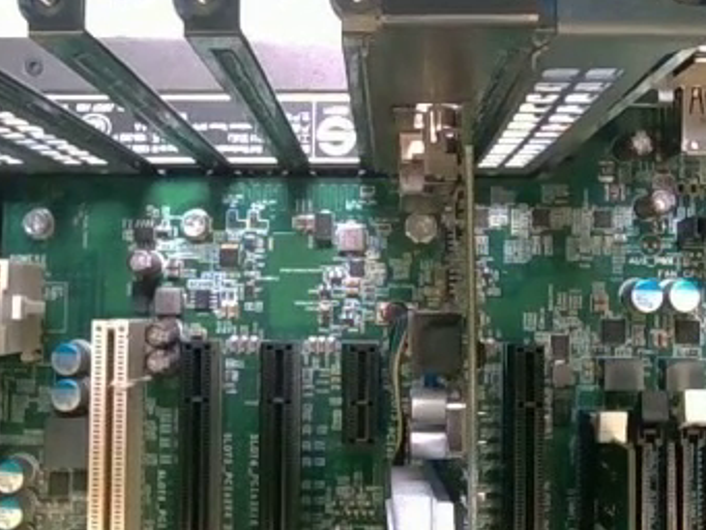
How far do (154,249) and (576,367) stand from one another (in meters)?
0.11

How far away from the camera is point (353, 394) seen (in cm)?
20.5

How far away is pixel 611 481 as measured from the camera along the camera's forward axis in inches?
7.73

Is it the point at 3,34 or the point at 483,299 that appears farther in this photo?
the point at 483,299

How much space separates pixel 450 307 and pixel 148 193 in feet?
0.28

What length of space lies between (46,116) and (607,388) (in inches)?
5.71

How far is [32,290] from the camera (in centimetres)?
20.5

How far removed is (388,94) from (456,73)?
0.01 metres

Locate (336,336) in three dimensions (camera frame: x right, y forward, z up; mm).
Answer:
(-4, 211, -18)

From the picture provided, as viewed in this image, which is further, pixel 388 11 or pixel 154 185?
pixel 154 185

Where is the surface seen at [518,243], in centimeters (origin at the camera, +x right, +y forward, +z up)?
(4.3, 21.1, 0.6)

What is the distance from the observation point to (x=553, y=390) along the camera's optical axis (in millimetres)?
208

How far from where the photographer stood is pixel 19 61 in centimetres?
12.5

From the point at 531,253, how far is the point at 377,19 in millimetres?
118

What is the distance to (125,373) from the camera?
197 millimetres

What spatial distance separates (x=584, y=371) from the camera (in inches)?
8.19

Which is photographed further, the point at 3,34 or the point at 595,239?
the point at 595,239

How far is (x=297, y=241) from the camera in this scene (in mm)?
213

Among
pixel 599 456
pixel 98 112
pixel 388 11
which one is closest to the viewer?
pixel 388 11

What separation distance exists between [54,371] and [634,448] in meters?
0.15

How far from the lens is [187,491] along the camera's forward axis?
20.9 cm

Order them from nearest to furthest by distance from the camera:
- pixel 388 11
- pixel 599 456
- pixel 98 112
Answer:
pixel 388 11 → pixel 98 112 → pixel 599 456

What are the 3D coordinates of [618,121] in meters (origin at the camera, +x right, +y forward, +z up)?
(0.067, 0.205, 0.036)
